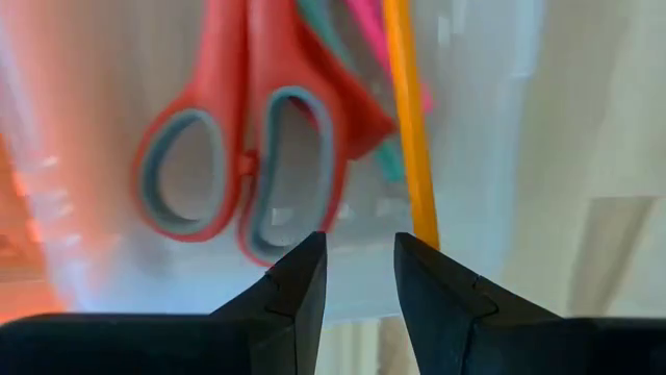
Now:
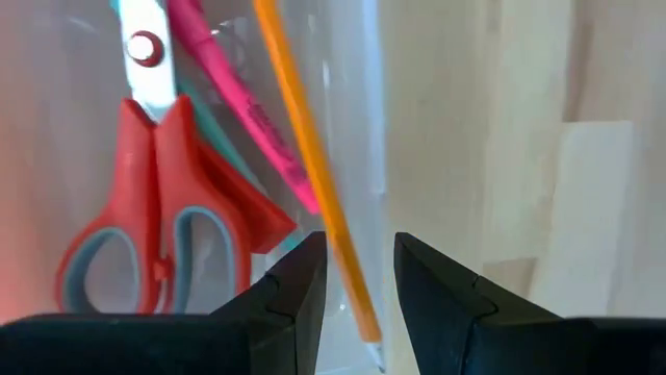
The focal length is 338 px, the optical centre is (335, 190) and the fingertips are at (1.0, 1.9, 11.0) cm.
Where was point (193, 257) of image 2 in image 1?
[280, 149]
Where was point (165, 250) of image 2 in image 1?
[252, 143]
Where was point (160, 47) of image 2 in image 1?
out of view
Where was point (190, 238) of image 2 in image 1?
[280, 126]
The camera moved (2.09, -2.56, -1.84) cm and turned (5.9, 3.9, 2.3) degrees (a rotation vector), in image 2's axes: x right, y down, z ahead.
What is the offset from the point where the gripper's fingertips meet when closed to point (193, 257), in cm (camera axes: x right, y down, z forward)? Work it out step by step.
Same point in image 1: (280, 149)
Lens distortion: small
With the camera's turn undone = (280, 149) rotated by (-5.9, -3.9, -2.3) degrees = (256, 186)
Shift in y = 186 − 257 = -71 px
Pixels from centre = 186 − 190 = -4 px
Depth = (focal length × move down − pixels from centre × move ahead) ÷ shift = (338 × (-2.56) − (-4) × (-1.84)) ÷ (-71) = (-865.28 − 7.36) ÷ (-71) = -872.64 ÷ (-71) = 12.3 cm
Right of the camera = (x − centre x) × depth ÷ focal length = (193 − 335) × 12.3 ÷ 338 = -5.2 cm
Down from the camera = (y − centre y) × depth ÷ focal length = (257 − 190) × 12.3 ÷ 338 = 2.4 cm
From the fingertips = (right, down, depth) − fingertips = (-5.2, 2.4, 12.3) − (1.0, 1.9, 11.0) = (-6.2, 0.5, 1.3) cm
Between the fingers? no
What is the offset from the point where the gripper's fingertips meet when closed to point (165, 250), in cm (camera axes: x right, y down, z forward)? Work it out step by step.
Same point in image 1: (252, 143)
Lens distortion: small
With the camera's turn undone = (252, 143) rotated by (-5.9, -3.9, -2.3) degrees = (227, 181)
Shift in y = 181 − 250 = -69 px
Pixels from centre = 181 − 190 = -9 px
Depth = (focal length × move down − pixels from centre × move ahead) ÷ shift = (338 × (-2.56) − (-9) × (-1.84)) ÷ (-69) = (-865.28 − 16.56) ÷ (-69) = -881.84 ÷ (-69) = 12.8 cm
Right of the camera = (x − centre x) × depth ÷ focal length = (165 − 335) × 12.8 ÷ 338 = -6.4 cm
Down from the camera = (y − centre y) × depth ÷ focal length = (250 − 190) × 12.8 ÷ 338 = 2.3 cm
From the fingertips = (right, down, depth) − fingertips = (-6.4, 2.3, 12.8) − (1.0, 1.9, 11.0) = (-7.4, 0.4, 1.8) cm
Between the fingers? no
